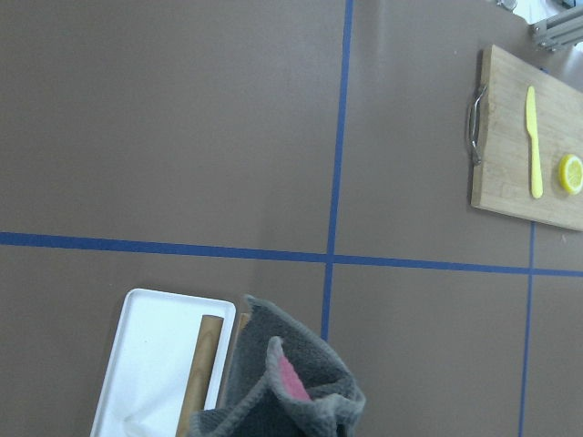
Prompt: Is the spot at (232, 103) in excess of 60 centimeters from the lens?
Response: no

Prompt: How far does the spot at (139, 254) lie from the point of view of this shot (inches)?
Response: Roughly 15.2 inches.

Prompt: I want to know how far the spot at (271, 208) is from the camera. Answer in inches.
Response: Depth: 17.9 inches.

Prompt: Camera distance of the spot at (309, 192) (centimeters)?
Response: It's 47.7 centimeters away.

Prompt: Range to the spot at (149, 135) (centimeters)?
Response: Its depth is about 39.1 centimeters.

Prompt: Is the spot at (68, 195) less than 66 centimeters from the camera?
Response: yes

